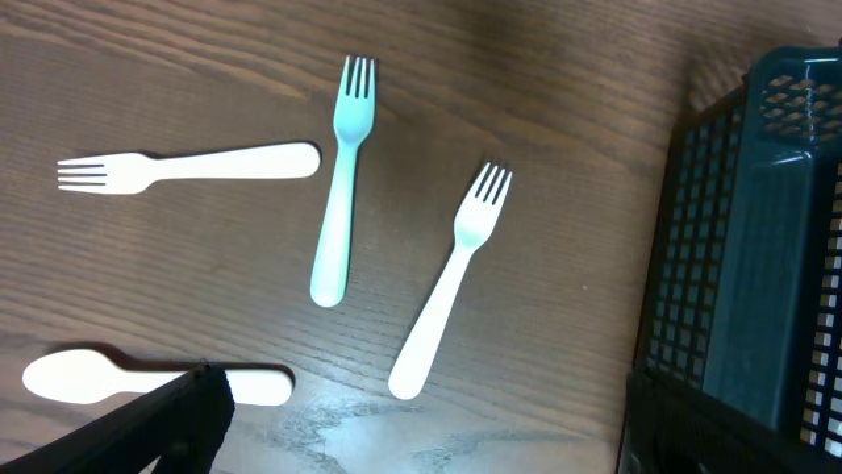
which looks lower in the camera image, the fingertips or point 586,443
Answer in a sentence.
Point 586,443 is lower in the camera image.
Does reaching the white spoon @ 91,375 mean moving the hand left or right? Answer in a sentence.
That's left.
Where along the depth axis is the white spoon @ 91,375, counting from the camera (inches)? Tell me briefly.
About 10.5 inches.
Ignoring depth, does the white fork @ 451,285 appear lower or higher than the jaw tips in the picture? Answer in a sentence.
The white fork @ 451,285 is higher in the picture.
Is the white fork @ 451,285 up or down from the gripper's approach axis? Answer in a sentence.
You'd move down.
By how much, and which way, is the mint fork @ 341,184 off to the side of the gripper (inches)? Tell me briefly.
Just about 2.1 inches left.
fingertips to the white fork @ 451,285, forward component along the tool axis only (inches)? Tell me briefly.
Approximately 6.6 inches.
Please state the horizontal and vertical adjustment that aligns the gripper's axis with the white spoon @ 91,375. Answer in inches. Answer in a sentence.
Shift 8.3 inches left and 4.9 inches down.
